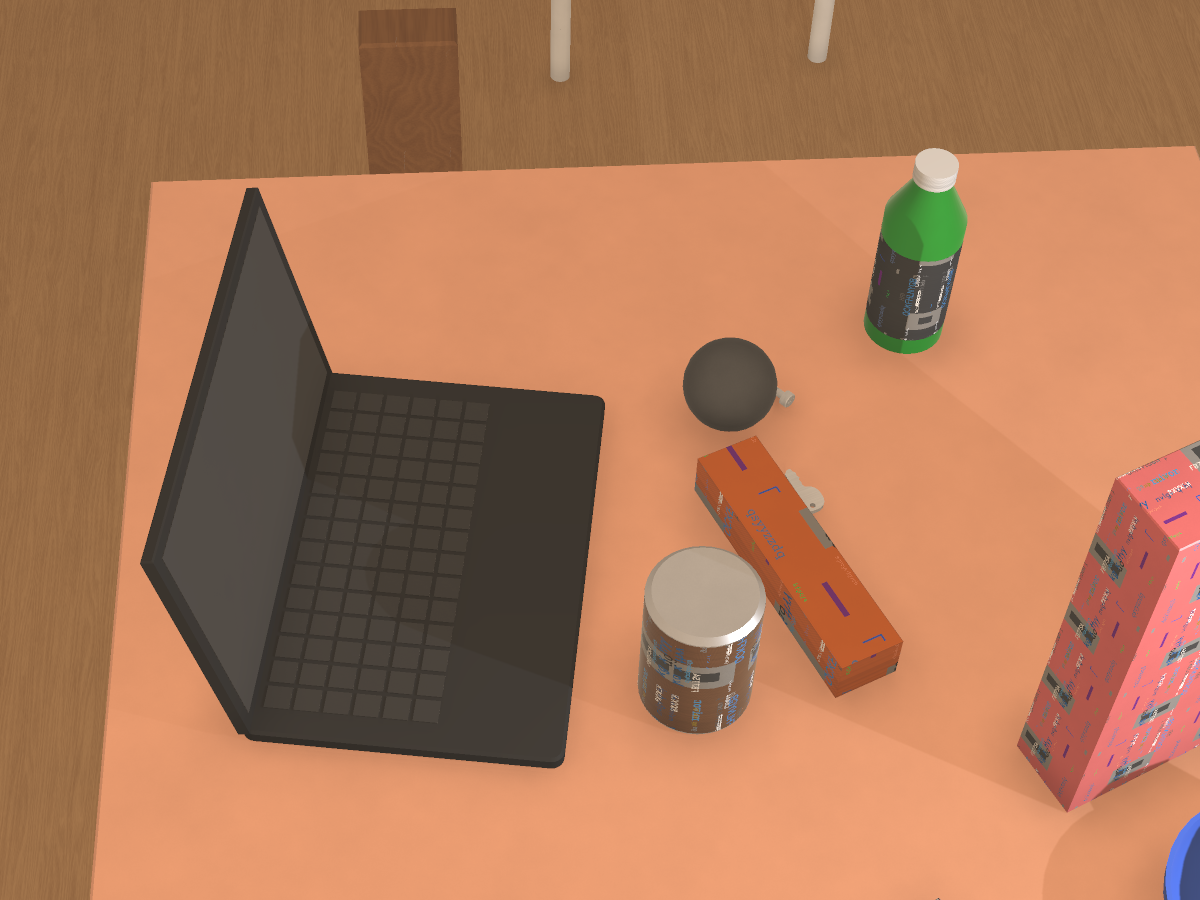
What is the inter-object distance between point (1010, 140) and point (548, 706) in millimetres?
1804

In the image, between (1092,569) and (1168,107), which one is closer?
(1092,569)

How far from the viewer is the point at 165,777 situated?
4.153 feet

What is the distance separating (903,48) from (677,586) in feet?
6.327

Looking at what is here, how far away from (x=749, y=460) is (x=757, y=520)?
0.167 ft

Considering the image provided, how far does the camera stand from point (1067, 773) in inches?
49.07

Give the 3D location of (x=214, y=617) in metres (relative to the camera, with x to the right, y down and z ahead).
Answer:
(-0.232, 0.101, 1.221)

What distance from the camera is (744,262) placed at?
1.554 meters

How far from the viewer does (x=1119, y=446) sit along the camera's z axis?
4.760ft

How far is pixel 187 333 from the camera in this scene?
149.5 centimetres

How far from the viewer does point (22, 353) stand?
2583mm

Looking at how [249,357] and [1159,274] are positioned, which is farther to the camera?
[1159,274]

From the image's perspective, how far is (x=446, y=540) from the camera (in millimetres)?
1368

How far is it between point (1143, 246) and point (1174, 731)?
0.467 metres

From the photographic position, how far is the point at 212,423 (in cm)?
122.8

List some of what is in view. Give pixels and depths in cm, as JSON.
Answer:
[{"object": "bottle", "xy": [917, 257], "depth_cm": 142.1}, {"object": "ball", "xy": [730, 384], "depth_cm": 140.0}]

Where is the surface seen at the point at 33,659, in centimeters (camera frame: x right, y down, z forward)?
(-64.2, 23.7, 230.0)

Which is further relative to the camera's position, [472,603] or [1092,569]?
[472,603]
